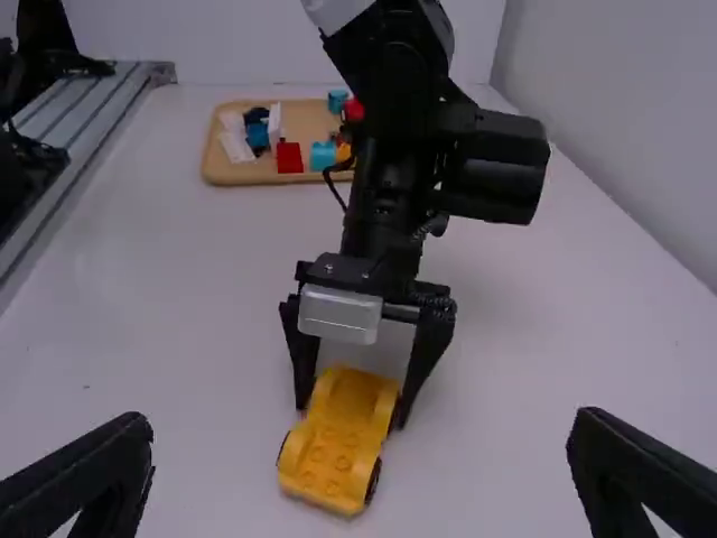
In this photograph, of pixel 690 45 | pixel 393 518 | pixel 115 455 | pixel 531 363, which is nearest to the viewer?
pixel 115 455

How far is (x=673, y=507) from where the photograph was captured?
0.065 metres

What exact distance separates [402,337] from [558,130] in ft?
1.753

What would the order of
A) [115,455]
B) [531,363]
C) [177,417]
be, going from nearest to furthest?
1. [115,455]
2. [177,417]
3. [531,363]

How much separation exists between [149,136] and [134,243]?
272 mm

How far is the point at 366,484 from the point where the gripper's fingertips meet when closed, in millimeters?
186

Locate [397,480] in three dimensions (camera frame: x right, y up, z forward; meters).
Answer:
(0.024, -0.133, 0.283)

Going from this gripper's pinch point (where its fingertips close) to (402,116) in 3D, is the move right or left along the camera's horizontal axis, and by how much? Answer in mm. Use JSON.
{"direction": "right", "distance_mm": 25}

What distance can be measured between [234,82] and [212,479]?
76.9 cm

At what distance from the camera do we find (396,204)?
286 millimetres

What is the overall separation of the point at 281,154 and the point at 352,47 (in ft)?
1.110

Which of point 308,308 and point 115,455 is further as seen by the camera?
point 308,308

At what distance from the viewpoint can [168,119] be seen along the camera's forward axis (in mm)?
697

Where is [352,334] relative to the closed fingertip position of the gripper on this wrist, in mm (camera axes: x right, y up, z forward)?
(-5, 3, 137)

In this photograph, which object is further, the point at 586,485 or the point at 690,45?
the point at 690,45

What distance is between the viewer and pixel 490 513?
270 mm

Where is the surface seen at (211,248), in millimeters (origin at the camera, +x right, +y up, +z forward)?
(-154, 27, 454)

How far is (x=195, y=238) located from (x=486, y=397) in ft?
1.077

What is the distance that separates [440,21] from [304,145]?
1.316ft

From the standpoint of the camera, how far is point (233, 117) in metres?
0.690

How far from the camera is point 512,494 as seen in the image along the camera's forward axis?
28.0cm

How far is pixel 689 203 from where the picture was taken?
0.492 meters

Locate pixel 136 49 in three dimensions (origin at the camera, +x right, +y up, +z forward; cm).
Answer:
(-40.3, 40.4, 78.4)

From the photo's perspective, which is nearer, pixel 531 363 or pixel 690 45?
pixel 531 363

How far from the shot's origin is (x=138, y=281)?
1.348 feet

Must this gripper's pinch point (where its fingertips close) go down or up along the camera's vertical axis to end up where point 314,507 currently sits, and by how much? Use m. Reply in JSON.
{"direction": "down", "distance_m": 0.108}

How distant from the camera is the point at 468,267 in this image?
45.2 cm
